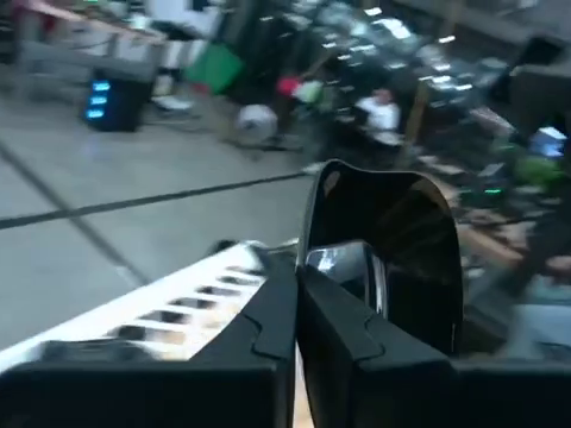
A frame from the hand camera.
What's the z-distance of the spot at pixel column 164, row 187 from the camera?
2.93 m.

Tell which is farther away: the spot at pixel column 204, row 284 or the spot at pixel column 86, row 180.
The spot at pixel column 86, row 180.

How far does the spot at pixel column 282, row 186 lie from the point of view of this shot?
4.08 m.

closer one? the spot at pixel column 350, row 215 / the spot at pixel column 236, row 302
The spot at pixel column 350, row 215.

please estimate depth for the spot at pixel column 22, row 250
1.72 m.

